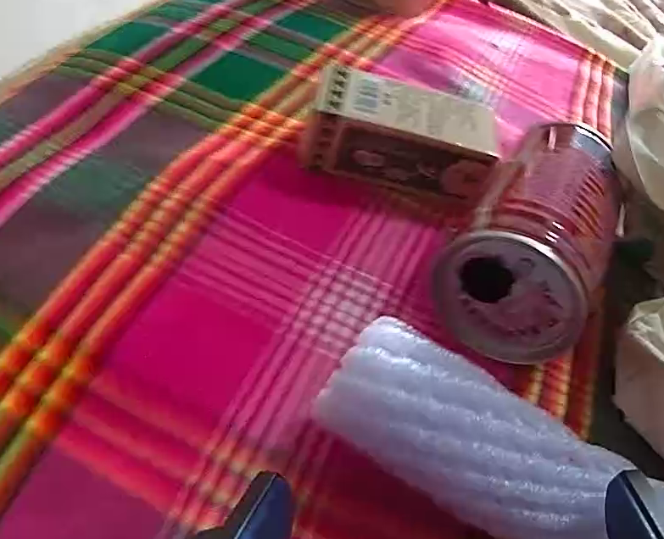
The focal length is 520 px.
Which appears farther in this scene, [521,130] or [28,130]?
[521,130]

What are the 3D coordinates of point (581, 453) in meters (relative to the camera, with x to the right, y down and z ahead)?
(0.058, 0.043, 0.108)

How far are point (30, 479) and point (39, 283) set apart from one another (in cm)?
6.1

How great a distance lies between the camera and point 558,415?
0.147m

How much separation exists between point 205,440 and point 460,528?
0.229 feet

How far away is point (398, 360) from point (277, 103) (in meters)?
0.153

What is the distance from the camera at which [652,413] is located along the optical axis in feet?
0.452

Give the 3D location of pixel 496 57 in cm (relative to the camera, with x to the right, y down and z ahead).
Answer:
(10.0, -14.3, 31.3)

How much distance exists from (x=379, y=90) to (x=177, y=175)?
0.080m

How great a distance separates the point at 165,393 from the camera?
13.3 cm

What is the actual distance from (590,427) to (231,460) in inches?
4.35

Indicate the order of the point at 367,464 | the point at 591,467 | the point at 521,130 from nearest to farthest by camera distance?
the point at 591,467 → the point at 367,464 → the point at 521,130

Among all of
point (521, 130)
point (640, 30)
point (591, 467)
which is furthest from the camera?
point (640, 30)

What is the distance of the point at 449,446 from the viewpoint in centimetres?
10.4

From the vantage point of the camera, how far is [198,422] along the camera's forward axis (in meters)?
0.129

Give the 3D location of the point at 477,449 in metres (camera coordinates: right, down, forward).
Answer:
(0.031, 0.039, 0.105)

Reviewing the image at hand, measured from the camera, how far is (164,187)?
181mm

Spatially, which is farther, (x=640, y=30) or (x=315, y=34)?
(x=640, y=30)

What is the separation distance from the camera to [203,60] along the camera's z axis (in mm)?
241

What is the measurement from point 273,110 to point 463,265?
0.400 feet

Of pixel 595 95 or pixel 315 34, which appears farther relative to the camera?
pixel 595 95

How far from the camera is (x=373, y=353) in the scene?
0.114 meters

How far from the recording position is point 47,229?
160 millimetres
